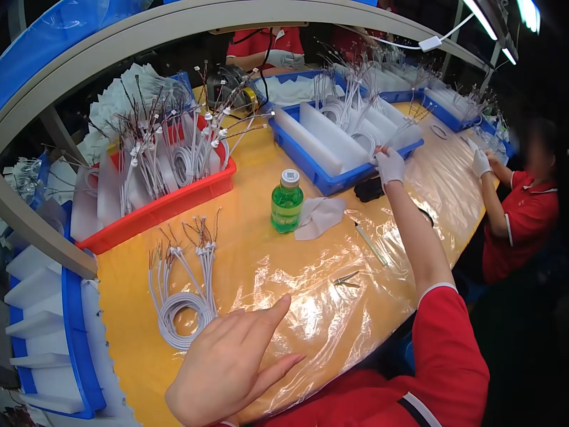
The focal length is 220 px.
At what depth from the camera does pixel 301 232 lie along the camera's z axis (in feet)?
1.52

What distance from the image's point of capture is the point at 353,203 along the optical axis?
0.52 m

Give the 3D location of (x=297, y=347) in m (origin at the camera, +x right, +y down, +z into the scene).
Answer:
(0.027, 0.240, 0.342)

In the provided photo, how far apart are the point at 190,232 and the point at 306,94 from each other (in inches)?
26.67

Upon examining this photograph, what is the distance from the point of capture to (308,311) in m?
0.37

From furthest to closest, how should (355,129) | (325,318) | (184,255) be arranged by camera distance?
(355,129) > (184,255) > (325,318)

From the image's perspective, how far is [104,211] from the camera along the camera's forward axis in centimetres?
36.1

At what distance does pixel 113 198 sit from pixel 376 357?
747 mm

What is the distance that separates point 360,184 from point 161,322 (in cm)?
53.4

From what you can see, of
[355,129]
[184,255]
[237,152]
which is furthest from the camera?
[237,152]

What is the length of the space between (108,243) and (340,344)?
54.4cm

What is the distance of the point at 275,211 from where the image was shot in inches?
16.28

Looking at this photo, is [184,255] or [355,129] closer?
[184,255]

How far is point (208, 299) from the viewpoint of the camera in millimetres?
349

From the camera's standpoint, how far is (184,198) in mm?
444

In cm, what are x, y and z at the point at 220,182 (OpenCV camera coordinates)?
(-14.1, -7.0, 47.4)

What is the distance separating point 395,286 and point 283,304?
0.32m

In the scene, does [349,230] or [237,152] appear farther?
[237,152]

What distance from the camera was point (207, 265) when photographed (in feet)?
1.31

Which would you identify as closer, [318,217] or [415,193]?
[318,217]

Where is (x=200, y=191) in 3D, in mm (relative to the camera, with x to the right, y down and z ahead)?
(-182, -49, 454)

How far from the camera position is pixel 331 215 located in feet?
1.56

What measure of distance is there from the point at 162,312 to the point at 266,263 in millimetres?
219
